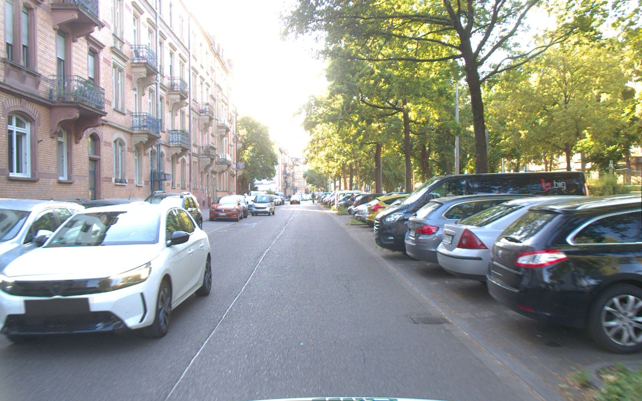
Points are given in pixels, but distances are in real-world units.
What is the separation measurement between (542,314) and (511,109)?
27.0m

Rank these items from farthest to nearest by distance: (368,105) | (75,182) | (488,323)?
(368,105)
(75,182)
(488,323)

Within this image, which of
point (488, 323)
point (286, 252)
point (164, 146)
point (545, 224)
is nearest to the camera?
point (545, 224)

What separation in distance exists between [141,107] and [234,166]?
4015 centimetres

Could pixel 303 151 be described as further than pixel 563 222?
Yes

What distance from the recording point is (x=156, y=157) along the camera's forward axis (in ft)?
115

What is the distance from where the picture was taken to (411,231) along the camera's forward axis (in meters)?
11.1

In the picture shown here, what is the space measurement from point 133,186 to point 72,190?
7.85 meters

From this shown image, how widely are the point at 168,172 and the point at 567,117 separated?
25.7m

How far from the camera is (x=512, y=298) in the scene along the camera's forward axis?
5860 millimetres

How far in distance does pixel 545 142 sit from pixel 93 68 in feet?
80.9

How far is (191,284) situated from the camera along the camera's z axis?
7.28 meters

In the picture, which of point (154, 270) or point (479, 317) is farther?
point (479, 317)

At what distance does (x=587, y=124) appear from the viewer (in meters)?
28.4

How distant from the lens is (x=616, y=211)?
18.0 ft

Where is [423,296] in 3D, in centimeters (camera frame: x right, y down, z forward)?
(154, 150, 858)

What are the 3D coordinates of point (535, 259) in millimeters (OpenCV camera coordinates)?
(2134, 602, 5511)

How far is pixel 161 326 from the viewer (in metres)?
5.93

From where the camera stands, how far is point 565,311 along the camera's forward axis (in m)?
5.28

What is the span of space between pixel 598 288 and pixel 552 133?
104 ft

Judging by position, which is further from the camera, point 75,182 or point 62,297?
point 75,182

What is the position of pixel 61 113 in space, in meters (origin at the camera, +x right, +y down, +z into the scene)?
(-10.12, -3.06, 20.59)

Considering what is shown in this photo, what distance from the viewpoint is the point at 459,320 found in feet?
22.4
